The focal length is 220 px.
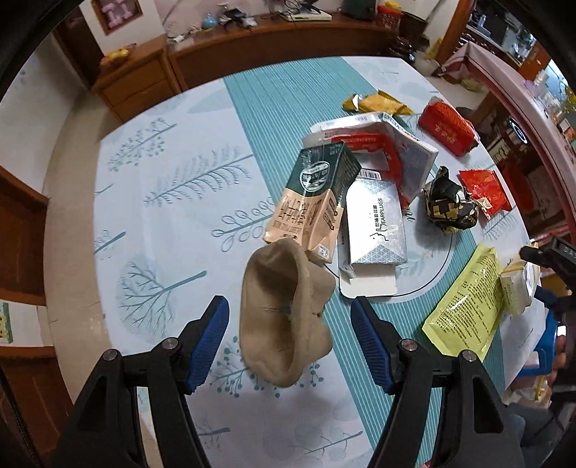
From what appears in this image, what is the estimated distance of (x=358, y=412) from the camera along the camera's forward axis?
159 mm

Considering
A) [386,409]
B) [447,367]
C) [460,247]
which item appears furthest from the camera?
[460,247]

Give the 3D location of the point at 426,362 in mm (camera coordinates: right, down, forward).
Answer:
(51, 46, 60)

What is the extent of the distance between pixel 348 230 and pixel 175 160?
21.9 centimetres

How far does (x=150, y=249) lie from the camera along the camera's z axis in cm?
20.8

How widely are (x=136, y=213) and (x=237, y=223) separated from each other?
13.1 centimetres

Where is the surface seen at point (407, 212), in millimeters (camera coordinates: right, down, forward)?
(132, -25, 222)

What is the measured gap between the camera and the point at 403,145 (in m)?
0.19

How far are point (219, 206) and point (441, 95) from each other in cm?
45.8

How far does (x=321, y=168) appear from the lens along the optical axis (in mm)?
185

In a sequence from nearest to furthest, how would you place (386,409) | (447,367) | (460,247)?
(447,367)
(386,409)
(460,247)

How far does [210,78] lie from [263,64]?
1.199 ft

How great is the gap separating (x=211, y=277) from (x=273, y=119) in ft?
0.67

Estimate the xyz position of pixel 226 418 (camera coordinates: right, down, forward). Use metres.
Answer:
(-0.061, 0.181, 0.157)

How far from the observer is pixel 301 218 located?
6.83 inches

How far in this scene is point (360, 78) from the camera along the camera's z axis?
0.966ft

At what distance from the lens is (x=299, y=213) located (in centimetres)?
17.6

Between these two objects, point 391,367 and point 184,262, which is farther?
point 184,262

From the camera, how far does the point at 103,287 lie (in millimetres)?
193

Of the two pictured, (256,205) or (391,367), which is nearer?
(391,367)

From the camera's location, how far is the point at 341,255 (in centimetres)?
20.6

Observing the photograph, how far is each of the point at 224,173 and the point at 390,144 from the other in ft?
0.61

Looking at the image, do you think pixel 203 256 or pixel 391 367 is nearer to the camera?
pixel 391 367
